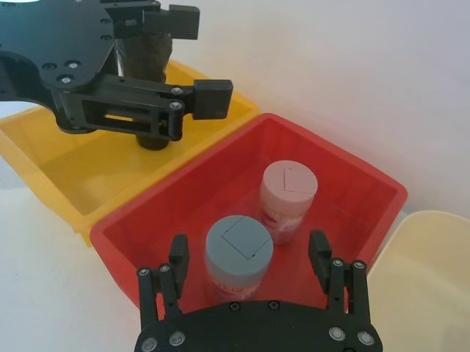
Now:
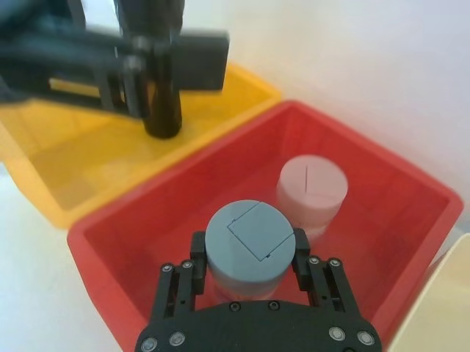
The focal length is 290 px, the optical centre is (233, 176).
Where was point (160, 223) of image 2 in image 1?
[161, 223]
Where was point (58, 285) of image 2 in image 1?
[74, 282]
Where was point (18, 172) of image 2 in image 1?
[36, 184]
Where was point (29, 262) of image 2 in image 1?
[44, 265]
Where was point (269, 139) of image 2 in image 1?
[250, 147]
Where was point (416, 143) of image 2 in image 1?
[371, 146]
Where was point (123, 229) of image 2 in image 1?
[132, 229]
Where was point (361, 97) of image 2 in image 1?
[326, 109]
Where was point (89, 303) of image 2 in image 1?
[104, 295]
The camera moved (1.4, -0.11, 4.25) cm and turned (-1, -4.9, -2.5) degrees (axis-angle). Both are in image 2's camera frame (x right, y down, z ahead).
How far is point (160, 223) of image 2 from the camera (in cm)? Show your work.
Match in image 1: (161, 223)
Lens distortion: small
Without the rotation = (161, 223) rotated by (1, 4.9, 2.5) degrees = (185, 214)
Parallax in x = 185 − 160 = 25 px
Pixels from centre = 185 − 233 = -48 px
Depth = (focal length × move right − pixels from centre × move ahead) ÷ parallax = (290 × 1.4 − (-48) × 4.25) ÷ 25 = (406 − (-204)) ÷ 25 = 610 ÷ 25 = 24.4 cm
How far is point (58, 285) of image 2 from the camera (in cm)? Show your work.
Match in image 1: (74, 282)
Lens distortion: small
Without the rotation = (74, 282) rotated by (1, 4.9, 2.5) degrees = (102, 266)
Parallax in x = 102 − 58 = 44 px
Pixels from centre = 102 − 233 = -131 px
Depth = (focal length × move right − pixels from centre × move ahead) ÷ parallax = (290 × 1.4 − (-131) × 4.25) ÷ 44 = (406 − (-556.75)) ÷ 44 = 962.75 ÷ 44 = 21.9 cm
